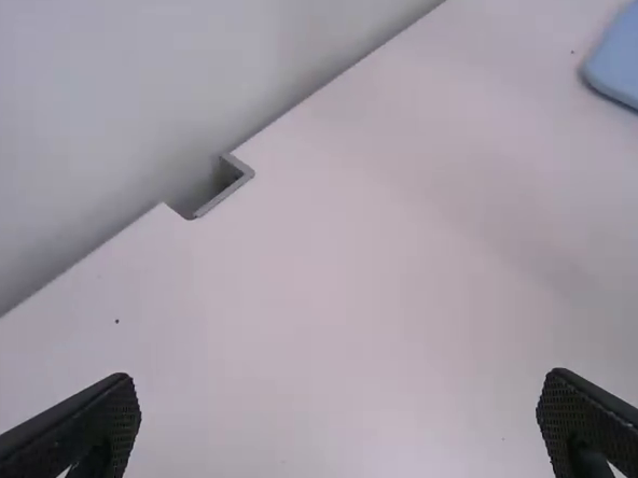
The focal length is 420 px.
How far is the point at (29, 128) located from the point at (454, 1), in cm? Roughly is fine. 49 cm
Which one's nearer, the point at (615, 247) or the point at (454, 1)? the point at (615, 247)
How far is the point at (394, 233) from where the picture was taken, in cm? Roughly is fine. 31 cm
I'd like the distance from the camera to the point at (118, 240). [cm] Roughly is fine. 29 cm
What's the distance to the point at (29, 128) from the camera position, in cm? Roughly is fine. 23 cm
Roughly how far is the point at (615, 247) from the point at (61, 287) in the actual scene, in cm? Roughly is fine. 40 cm
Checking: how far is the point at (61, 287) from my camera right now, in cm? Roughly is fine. 27 cm
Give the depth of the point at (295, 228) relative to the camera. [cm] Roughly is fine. 31 cm
